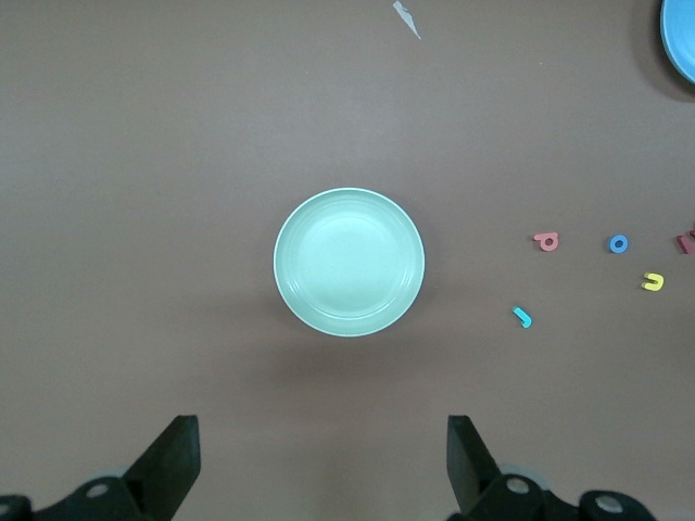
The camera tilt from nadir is 8°.
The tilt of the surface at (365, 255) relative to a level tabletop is 1°.
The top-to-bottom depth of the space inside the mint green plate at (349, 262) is 2cm.
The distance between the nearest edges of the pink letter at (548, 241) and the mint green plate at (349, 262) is 16cm.
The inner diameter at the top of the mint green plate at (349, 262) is 19cm.
